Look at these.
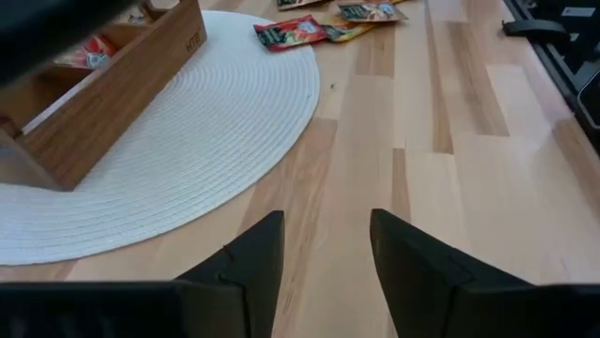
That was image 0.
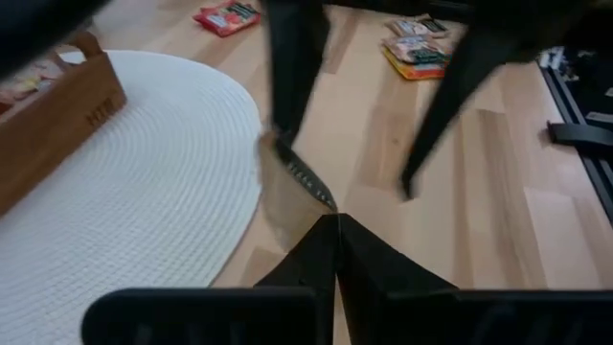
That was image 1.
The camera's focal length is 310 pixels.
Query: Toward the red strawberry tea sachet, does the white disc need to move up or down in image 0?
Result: up
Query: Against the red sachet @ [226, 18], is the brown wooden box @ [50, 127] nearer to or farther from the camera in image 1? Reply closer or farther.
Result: closer
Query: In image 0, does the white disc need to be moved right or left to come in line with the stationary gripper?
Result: right
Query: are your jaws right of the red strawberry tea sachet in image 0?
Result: yes
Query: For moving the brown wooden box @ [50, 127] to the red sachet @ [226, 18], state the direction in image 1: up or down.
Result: up
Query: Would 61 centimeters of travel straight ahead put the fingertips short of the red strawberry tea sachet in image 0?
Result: no
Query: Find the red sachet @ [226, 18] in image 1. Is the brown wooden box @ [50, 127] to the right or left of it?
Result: left
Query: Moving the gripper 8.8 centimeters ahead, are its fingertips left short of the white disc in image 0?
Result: yes
